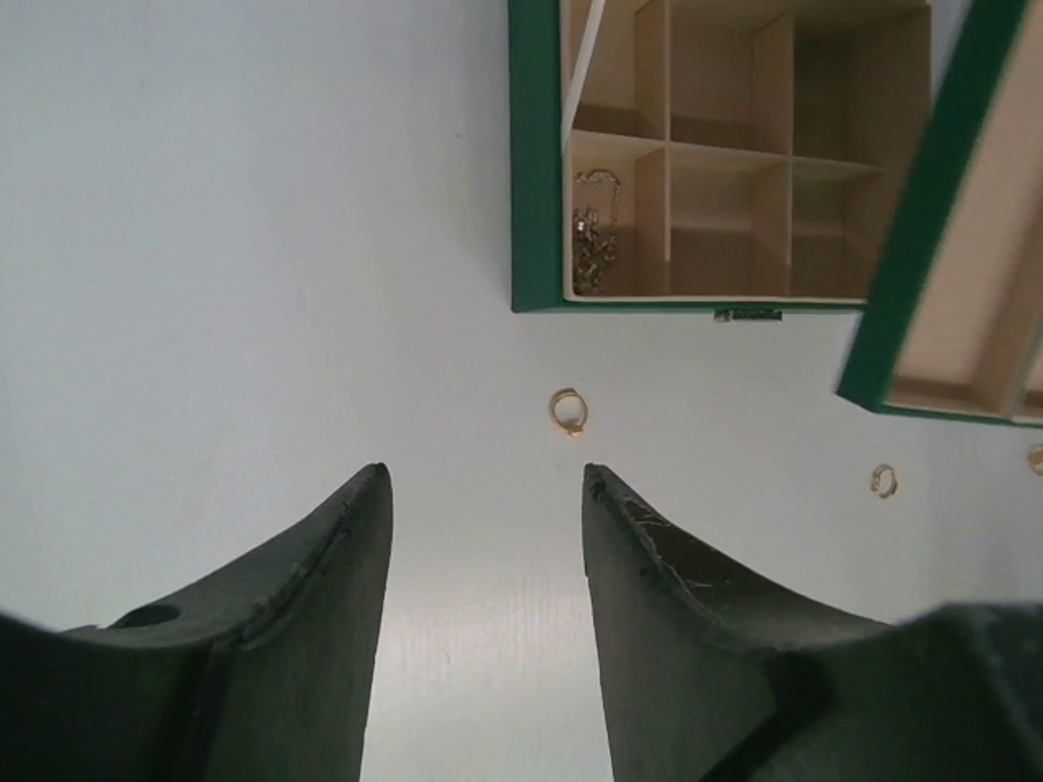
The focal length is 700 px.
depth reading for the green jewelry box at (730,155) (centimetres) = 38.3
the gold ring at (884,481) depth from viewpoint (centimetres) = 47.4
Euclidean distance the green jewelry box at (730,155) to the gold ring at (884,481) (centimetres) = 25.1
